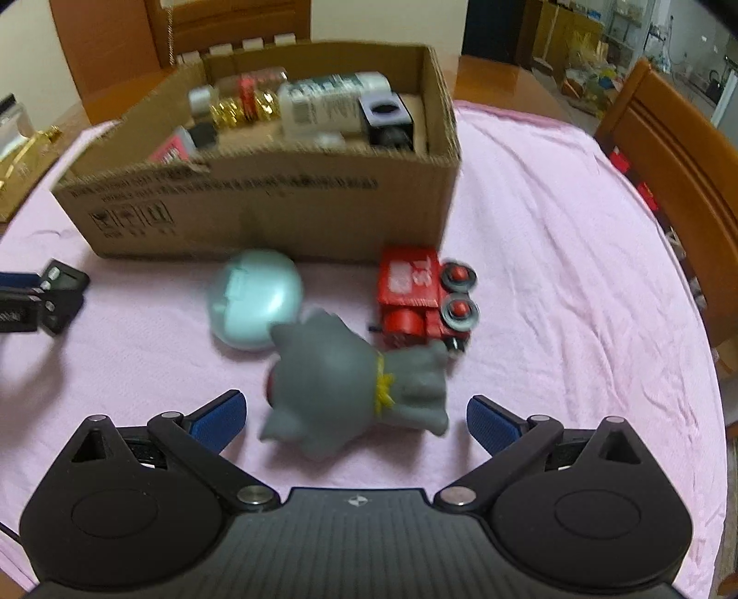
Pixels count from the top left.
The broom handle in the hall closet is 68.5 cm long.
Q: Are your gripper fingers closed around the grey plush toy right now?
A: No, the fingers are open on either side of it.
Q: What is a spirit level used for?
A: It is used to check whether a surface is perfectly horizontal or vertical.
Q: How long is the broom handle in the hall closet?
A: 68.5 cm
Q: What distance is the yellow collar near (383, 390) from the camera at?
A: 13.0 cm or so.
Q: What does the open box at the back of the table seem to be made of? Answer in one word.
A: Cardboard
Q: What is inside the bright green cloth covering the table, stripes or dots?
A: Neither; the cloth is plain pink.
